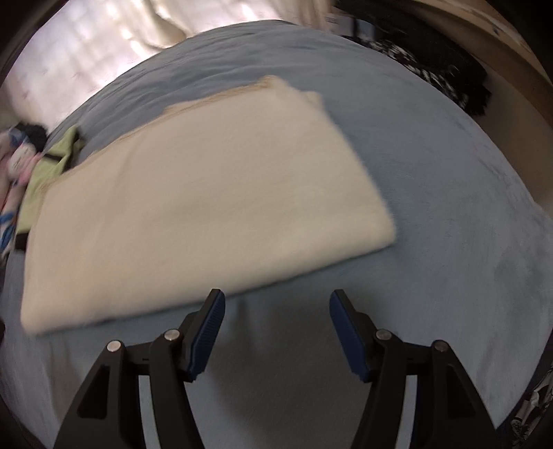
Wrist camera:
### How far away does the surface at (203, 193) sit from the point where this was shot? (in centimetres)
17.5 centimetres

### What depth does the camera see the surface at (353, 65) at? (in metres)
0.300 metres

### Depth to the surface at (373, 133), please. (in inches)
8.3 inches

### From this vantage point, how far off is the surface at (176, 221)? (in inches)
6.4 inches

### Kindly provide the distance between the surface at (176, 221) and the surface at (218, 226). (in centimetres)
4.0 centimetres

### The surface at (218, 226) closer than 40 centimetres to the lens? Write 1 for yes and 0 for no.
1

